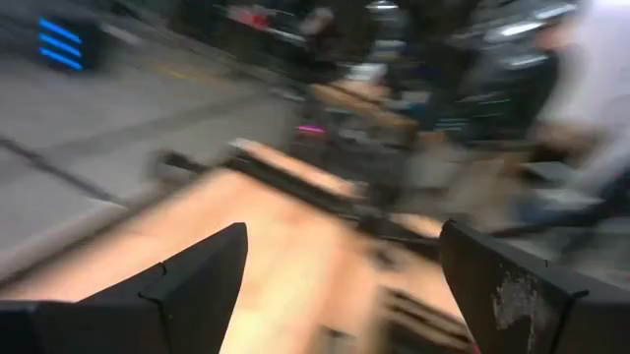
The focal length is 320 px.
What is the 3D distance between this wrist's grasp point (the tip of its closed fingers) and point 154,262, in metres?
0.447

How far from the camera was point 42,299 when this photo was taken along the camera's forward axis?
36.8cm

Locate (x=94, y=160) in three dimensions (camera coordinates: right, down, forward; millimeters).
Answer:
(-1426, -123, 2028)

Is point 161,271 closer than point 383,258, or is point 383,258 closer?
point 161,271

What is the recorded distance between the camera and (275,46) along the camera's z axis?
15.397ft

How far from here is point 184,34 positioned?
16.633ft

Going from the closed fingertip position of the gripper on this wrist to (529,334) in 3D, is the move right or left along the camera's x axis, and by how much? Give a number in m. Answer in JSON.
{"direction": "right", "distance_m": 0.035}

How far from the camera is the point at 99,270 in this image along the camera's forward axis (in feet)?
1.393

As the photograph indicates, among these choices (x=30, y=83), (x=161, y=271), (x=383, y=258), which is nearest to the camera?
(x=161, y=271)

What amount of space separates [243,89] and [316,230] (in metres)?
4.058

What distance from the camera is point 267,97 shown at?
443.4cm

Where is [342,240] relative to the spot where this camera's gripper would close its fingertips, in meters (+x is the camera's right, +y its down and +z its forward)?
(0.043, 0.108, 0.560)

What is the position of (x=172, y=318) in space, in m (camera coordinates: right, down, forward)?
(-0.028, 0.027, 0.061)

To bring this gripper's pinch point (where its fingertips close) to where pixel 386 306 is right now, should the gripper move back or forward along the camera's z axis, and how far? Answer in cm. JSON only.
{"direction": "forward", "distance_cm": 39.4}

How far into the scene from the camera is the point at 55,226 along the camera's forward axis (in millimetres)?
1489

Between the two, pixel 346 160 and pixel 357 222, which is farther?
pixel 346 160

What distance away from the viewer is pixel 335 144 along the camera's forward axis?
9.407ft

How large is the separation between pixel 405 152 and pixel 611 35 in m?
3.925

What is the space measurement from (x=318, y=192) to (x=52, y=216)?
1.500 meters

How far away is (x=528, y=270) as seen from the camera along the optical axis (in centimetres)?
6.8

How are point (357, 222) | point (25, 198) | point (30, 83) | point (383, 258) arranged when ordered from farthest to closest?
point (30, 83), point (25, 198), point (357, 222), point (383, 258)

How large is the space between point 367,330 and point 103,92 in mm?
3412

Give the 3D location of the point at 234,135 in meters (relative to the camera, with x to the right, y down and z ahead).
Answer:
(-0.793, -0.433, 3.076)

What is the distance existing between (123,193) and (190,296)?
6.885ft

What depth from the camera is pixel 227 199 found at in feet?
2.193

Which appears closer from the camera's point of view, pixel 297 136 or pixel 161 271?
pixel 161 271

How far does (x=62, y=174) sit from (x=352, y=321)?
202.3 centimetres
